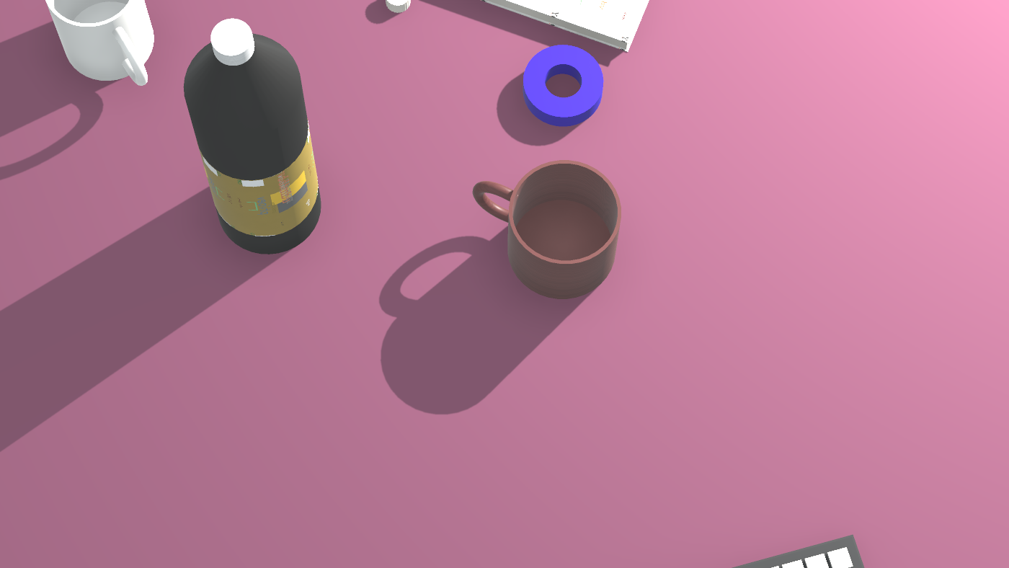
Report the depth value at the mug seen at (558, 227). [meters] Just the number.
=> 1.89
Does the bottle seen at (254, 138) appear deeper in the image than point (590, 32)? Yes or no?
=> No.
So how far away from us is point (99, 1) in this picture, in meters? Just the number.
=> 1.96
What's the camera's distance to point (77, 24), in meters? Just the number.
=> 1.84
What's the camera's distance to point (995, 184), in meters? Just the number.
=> 1.91
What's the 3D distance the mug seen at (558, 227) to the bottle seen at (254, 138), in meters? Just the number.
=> 0.33
